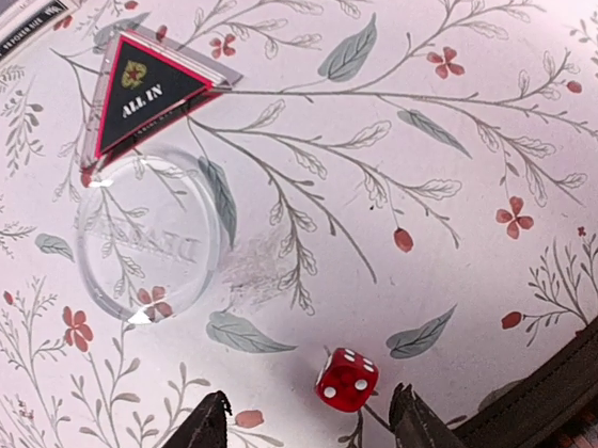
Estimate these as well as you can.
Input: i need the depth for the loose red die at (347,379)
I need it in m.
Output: ~0.101 m
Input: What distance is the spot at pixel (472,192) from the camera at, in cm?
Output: ~11.5 cm
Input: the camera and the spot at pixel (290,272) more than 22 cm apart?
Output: nope
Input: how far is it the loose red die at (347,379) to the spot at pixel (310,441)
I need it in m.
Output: ~0.037 m
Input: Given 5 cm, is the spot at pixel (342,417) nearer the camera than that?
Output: nope
